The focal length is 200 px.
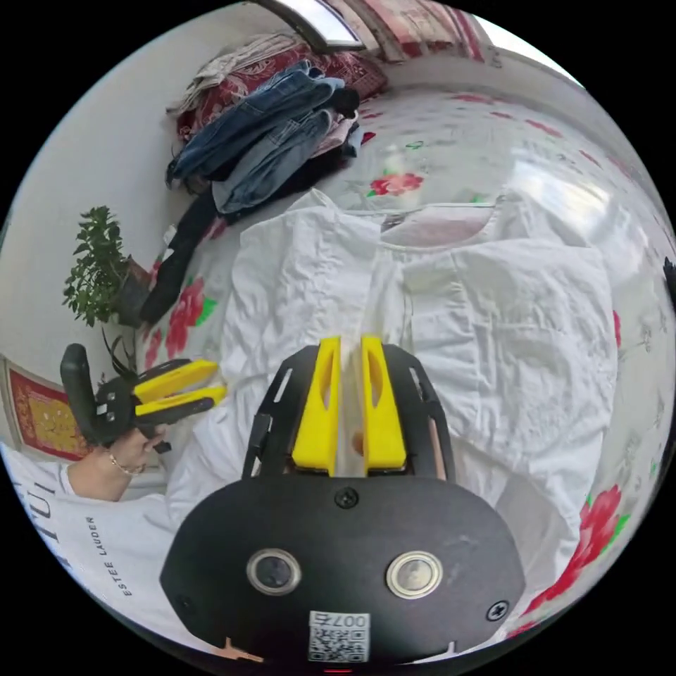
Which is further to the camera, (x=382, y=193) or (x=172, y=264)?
(x=172, y=264)

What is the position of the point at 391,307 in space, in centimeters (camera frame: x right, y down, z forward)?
(6.7, -4.4, 22.7)

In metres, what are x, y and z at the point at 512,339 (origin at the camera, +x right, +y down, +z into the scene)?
(0.163, -0.005, 0.139)

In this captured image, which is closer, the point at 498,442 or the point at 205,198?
the point at 498,442

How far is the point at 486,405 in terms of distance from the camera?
0.451 ft

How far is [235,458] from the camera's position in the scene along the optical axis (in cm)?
24.3

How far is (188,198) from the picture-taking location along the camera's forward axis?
897mm

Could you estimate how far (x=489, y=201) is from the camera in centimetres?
21.1

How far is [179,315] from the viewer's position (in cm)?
51.4

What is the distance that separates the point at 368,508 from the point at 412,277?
24.4 centimetres

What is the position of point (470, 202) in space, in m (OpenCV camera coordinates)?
(0.219, -0.230, 0.226)

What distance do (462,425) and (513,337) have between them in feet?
0.308

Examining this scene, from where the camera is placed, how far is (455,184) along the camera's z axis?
9.70 inches

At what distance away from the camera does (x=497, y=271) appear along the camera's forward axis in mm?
154

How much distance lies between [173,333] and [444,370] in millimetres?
696

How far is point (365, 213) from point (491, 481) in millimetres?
404

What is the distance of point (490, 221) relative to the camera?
18.4cm

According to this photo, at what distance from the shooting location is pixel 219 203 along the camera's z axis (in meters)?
0.446

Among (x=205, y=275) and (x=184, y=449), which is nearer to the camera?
(x=184, y=449)

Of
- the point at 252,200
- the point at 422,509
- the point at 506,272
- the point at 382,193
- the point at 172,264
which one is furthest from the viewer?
the point at 172,264

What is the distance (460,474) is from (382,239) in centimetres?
30.4

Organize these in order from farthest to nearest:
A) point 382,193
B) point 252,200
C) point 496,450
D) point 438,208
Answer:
point 252,200, point 382,193, point 438,208, point 496,450

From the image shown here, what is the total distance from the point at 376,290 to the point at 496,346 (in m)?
0.151
